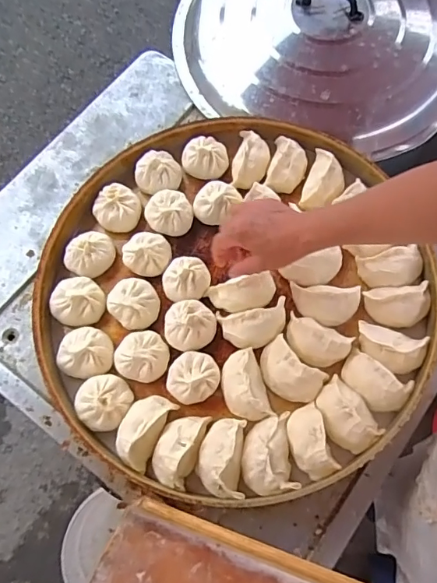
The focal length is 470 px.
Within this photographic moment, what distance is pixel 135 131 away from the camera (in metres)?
0.830

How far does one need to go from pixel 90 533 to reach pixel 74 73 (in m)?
1.440

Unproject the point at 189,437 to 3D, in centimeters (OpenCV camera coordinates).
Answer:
(-3.4, 18.0, 59.0)

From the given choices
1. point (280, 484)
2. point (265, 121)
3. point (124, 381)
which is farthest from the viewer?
point (265, 121)

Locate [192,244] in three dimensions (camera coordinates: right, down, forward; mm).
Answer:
(-38, -71, 724)

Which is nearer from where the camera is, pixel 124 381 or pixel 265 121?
pixel 124 381

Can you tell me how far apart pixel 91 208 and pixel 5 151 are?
3.472 feet

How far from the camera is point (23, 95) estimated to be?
1.648m

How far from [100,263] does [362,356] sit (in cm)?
38.5

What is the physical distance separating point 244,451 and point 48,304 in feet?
1.080

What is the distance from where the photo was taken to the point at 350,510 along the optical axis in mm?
610

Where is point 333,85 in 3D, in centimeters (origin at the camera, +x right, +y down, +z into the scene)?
(19.3, -34.7, 77.7)

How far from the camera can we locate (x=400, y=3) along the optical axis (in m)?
0.829

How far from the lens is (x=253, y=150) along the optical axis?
27.89 inches

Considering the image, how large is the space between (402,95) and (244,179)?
1.068ft

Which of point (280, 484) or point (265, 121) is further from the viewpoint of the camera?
point (265, 121)

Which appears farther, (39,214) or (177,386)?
(39,214)

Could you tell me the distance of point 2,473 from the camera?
1.308 m

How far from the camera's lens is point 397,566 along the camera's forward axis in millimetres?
695

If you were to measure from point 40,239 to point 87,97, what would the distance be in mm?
1072

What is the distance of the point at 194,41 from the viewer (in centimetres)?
86.8

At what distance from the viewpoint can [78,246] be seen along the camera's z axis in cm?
67.7

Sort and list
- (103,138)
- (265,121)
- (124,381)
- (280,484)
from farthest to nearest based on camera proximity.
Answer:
(103,138), (265,121), (124,381), (280,484)
